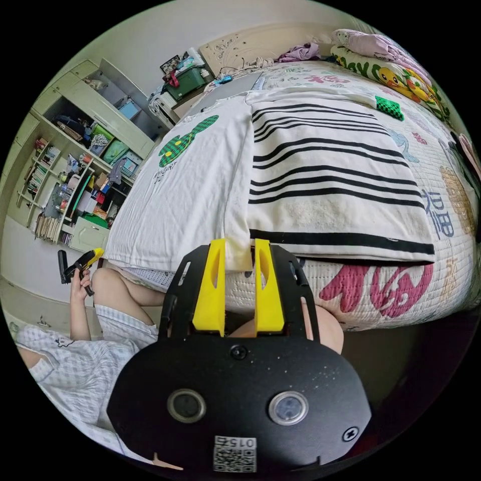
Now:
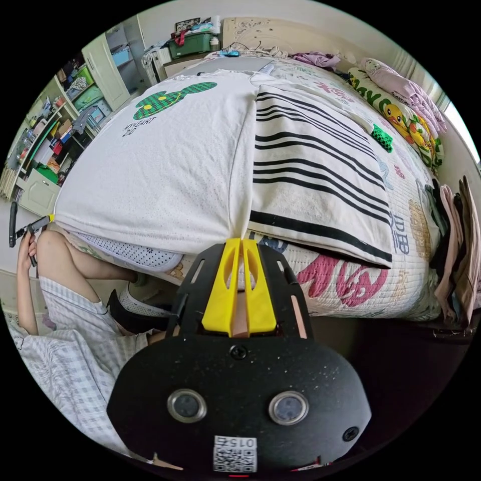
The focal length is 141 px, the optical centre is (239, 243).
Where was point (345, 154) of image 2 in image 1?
[351, 142]
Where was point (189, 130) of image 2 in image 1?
[201, 170]
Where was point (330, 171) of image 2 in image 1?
[335, 168]
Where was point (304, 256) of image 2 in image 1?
[326, 270]
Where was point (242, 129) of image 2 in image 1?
[241, 154]
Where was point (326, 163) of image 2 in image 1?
[329, 161]
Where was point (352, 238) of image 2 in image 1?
[377, 238]
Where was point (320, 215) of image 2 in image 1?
[333, 222]
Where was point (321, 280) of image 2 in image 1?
[351, 294]
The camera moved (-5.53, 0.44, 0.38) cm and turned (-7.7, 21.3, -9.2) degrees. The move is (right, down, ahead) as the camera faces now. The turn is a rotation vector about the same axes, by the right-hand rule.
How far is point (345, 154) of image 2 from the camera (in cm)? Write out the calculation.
In image 1: (351, 142)
Lens distortion: too large to triangulate
Depth by eye: about 19.8 cm
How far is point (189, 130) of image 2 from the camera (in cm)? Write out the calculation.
In image 1: (201, 170)
Lens distortion: too large to triangulate
Depth by eye: about 23.6 cm
